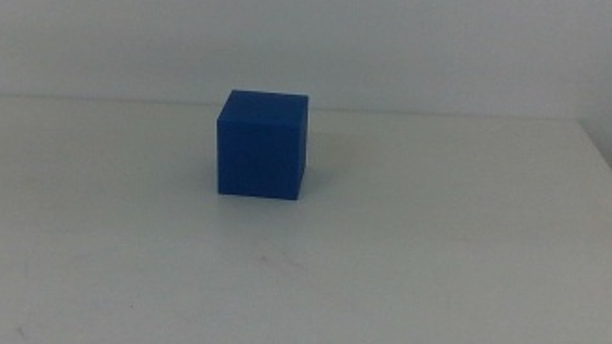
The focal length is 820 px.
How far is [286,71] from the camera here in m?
0.633

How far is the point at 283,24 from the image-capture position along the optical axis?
0.617 m

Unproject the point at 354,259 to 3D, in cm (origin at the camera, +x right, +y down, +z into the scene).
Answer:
(2.7, 4.8, 45.4)

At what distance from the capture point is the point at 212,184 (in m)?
0.522

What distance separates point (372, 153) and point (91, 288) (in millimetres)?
232

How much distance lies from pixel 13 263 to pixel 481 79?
37.2 cm

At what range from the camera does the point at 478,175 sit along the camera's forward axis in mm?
555

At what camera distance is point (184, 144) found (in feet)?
1.879

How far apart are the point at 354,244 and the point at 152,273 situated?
0.115m

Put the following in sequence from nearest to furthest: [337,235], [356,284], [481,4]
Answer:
[356,284]
[337,235]
[481,4]

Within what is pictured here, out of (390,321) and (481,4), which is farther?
(481,4)

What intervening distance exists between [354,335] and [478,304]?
7.1 cm

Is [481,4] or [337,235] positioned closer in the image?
[337,235]

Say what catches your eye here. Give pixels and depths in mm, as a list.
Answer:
- blue cube [259, 144]: 489 mm

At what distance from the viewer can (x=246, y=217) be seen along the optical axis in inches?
19.22

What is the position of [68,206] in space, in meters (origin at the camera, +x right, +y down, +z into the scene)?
(-0.142, 0.021, 0.489)

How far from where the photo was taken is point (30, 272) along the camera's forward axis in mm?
426

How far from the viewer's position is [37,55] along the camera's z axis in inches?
24.76
